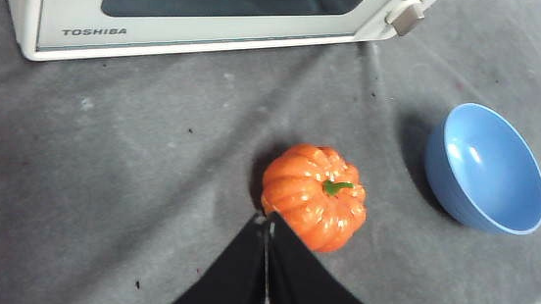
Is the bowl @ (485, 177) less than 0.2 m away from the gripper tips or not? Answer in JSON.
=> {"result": false}
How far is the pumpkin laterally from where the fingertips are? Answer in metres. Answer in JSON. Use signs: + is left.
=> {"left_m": -0.036}
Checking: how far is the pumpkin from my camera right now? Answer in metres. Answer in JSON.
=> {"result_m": 0.332}
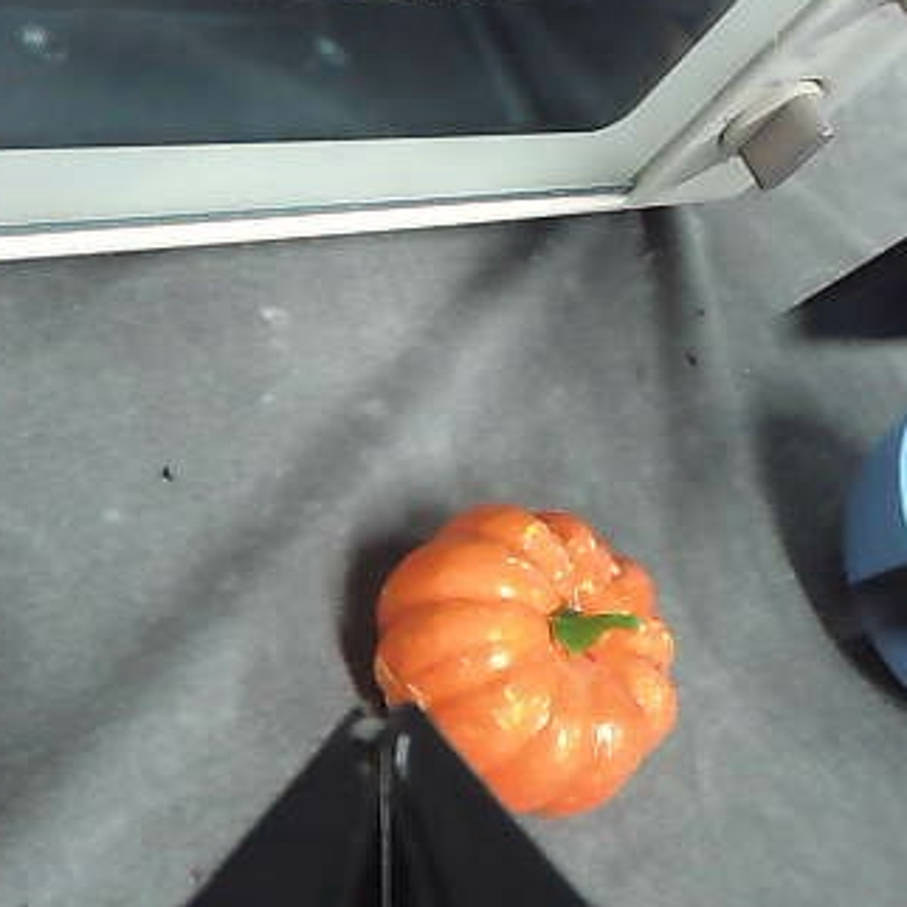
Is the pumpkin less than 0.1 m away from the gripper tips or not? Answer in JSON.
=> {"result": false}
